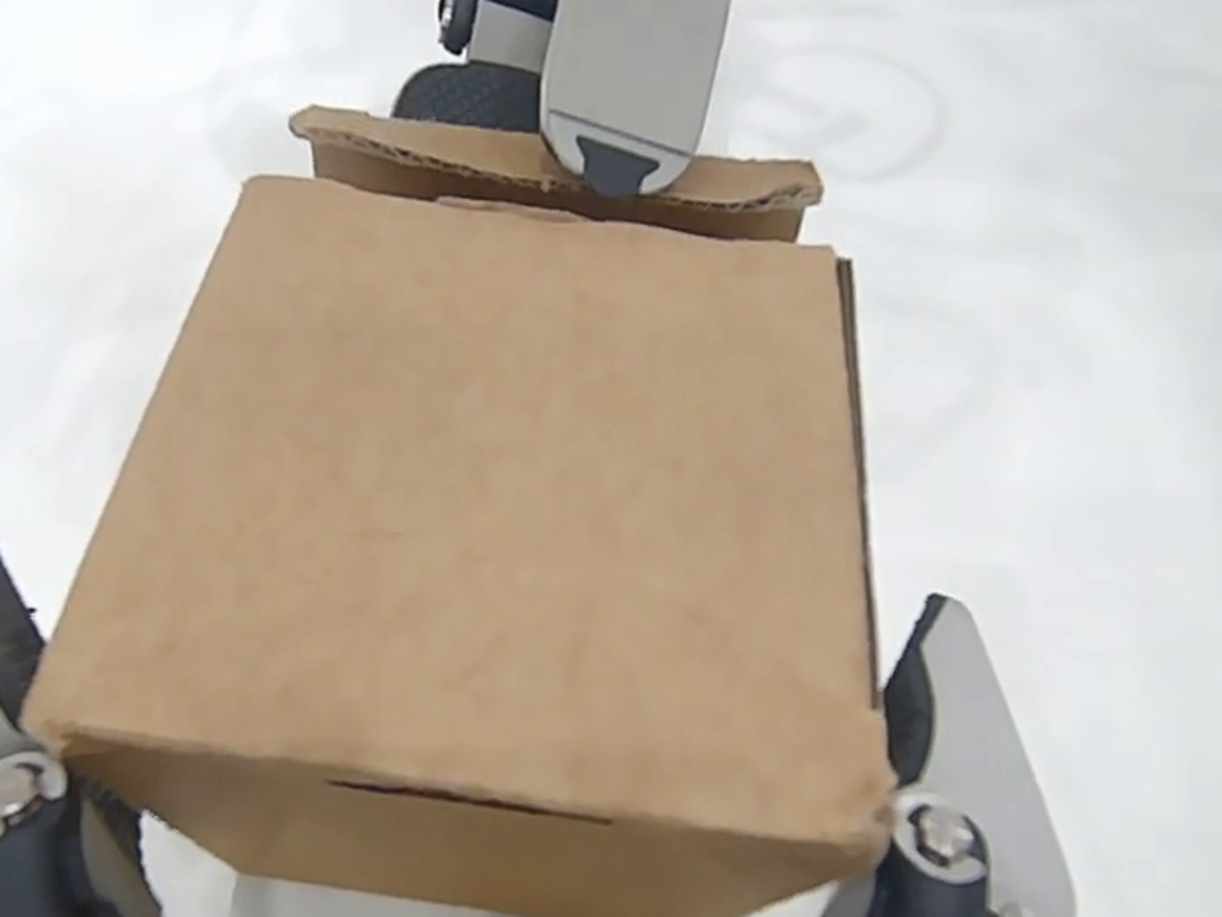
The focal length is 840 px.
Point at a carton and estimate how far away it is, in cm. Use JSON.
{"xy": [476, 569], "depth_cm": 8.6}
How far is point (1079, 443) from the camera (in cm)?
19.8
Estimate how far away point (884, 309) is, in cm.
21.7
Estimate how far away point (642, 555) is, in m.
0.087
